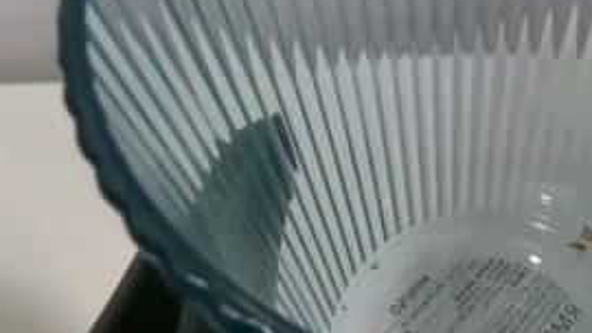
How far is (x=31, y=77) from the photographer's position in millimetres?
349

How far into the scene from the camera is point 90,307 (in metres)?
0.26

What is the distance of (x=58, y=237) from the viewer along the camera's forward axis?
27.3 centimetres

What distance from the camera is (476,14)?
5.37 inches

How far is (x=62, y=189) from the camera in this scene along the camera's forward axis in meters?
0.28

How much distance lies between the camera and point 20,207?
0.930 ft

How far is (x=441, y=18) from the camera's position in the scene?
0.14 metres
